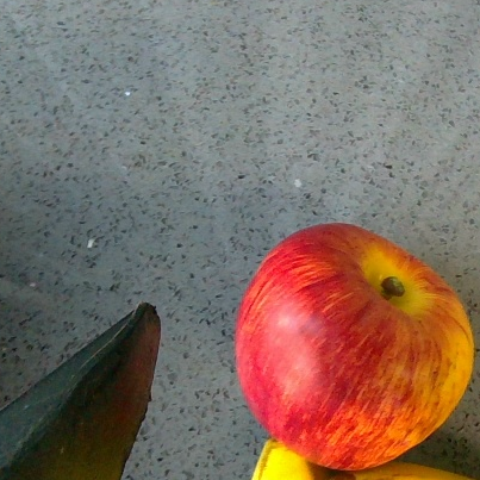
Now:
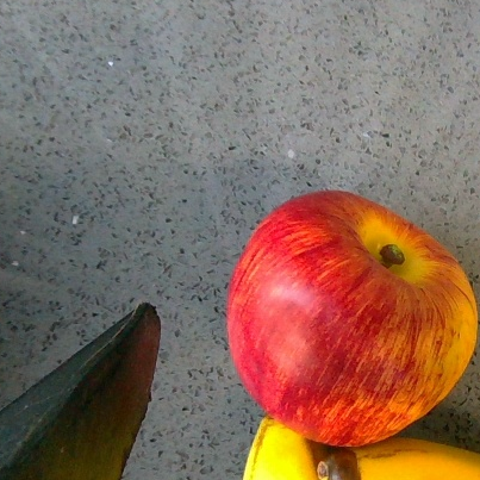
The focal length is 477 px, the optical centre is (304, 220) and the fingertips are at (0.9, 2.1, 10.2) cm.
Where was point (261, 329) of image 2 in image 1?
[268, 356]
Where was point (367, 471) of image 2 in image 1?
out of view
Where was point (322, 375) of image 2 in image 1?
[325, 402]
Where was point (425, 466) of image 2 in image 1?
out of view
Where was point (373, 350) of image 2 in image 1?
[373, 379]
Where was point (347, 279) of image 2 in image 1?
[350, 311]
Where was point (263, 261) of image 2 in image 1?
[271, 292]
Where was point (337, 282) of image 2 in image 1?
[341, 314]
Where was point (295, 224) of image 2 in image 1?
[302, 257]
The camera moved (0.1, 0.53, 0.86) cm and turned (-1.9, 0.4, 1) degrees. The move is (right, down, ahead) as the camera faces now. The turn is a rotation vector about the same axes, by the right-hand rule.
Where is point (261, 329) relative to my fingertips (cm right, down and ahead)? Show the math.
Match in image 1: (268, 356)
Lens distortion: small, but the parallax is too slight for a reliable depth
Depth ≈ 12.5 cm
Right of the camera = (x - centre x) × depth / focal length = (261 - 304) × 12.5 / 477 = -1.1 cm
Down from the camera = (y - centre y) × depth / focal length = (329 - 220) × 12.5 / 477 = 2.9 cm
From the fingertips = (right, down, depth) - fingertips = (-1.1, 2.9, 12.5) - (0.9, 2.1, 10.2) = (-2.0, 0.8, 2.3) cm
Between the fingers? no
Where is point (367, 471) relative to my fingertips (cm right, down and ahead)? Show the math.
Match in image 1: out of view, so can't triangulate
Depth ≈ 13.5 cm
Right of the camera = (x - centre x) × depth / focal length = (367 - 304) × 13.5 / 477 = 1.8 cm
Down from the camera = (y - centre y) × depth / focal length = (471 - 220) × 13.5 / 477 = 7.1 cm
From the fingertips = (right, down, depth) - fingertips = (1.8, 7.1, 13.5) - (0.9, 2.1, 10.2) = (0.9, 5.0, 3.3) cm
Between the fingers? no
